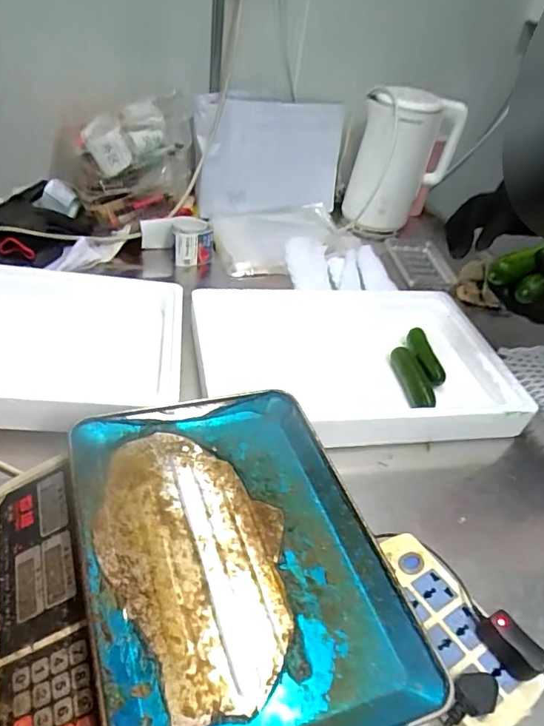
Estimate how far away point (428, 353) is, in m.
0.718
